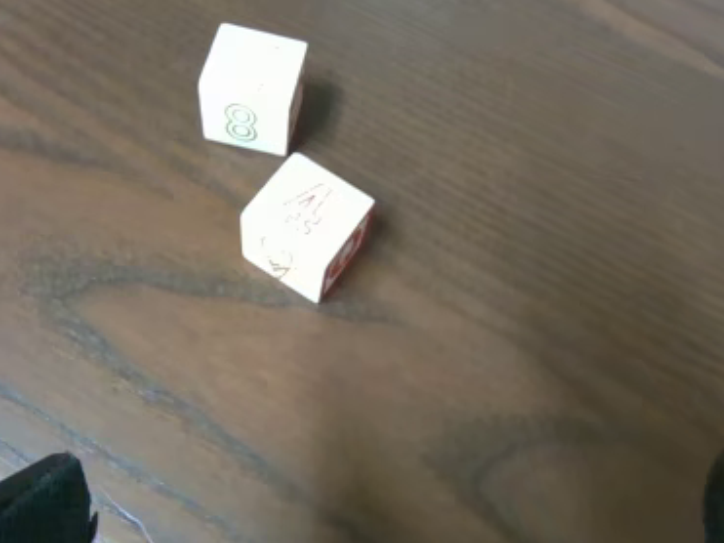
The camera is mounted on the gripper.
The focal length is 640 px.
Q: I want to know how far the spot at (x=600, y=83) is from the camera.
A: The camera is 27.1 cm from the spot at (x=600, y=83).
Q: The spot at (x=600, y=83) is how far from the spot at (x=264, y=63)?
A: About 15.0 cm, straight-line.
Q: How far does the camera sit from the spot at (x=297, y=475)?
A: It's about 18.6 cm away.
Q: What distance separates the spot at (x=438, y=297) from the camera?
A: It's roughly 21.7 cm from the lens.
Q: How far does the camera sit from the spot at (x=40, y=321)?
A: I'd say 19.5 cm.
Q: Along the viewing direction, how far away is the spot at (x=584, y=540)?
A: I'd say 18.9 cm.
